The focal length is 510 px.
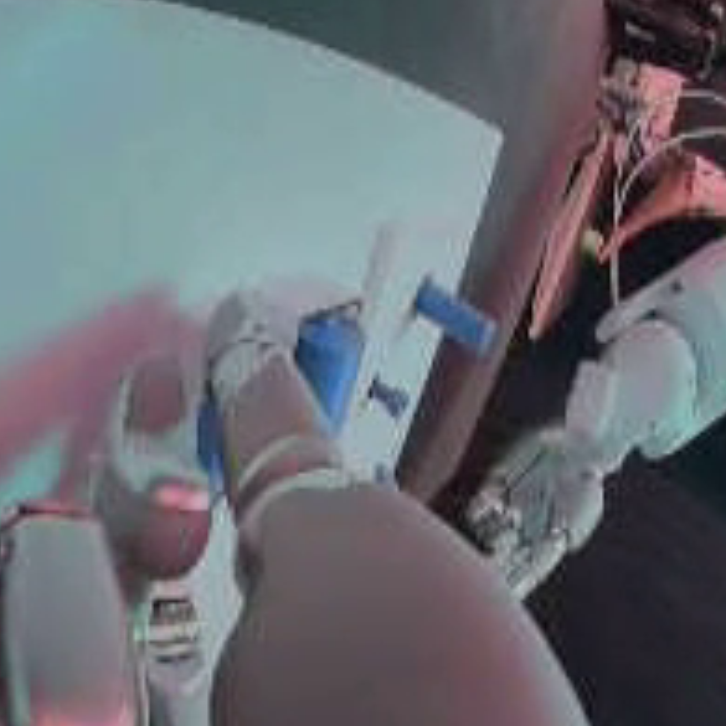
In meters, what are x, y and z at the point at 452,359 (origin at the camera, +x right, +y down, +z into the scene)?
(0.083, -0.004, 0.478)

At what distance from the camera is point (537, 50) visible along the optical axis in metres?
0.379

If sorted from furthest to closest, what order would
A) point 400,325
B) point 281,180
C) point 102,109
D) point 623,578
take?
point 623,578, point 400,325, point 281,180, point 102,109

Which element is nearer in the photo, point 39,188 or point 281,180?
point 39,188

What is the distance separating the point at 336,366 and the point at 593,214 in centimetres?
185.5

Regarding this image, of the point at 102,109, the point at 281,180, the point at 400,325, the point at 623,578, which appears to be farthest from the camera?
the point at 623,578

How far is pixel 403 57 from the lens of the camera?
8.07 inches

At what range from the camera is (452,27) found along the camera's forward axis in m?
0.237

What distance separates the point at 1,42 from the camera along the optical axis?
72 millimetres

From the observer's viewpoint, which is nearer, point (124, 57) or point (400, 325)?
point (124, 57)

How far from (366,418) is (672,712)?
1.373 meters

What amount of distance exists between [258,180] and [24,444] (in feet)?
0.300

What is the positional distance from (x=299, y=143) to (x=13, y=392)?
4.26 inches

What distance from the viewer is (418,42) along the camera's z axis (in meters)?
0.212

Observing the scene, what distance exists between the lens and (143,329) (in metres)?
0.126

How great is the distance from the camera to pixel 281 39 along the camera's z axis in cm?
14.0

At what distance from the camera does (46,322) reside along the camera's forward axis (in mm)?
98

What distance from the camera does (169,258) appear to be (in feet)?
0.419

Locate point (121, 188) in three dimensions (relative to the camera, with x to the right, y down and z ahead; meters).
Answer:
(-0.053, -0.035, 0.107)

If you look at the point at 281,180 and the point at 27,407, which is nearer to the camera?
the point at 27,407

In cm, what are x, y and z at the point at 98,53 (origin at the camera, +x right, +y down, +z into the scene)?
(-5.0, -5.5, 9.1)

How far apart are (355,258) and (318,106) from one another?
68 millimetres

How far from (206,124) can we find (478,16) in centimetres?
19.9
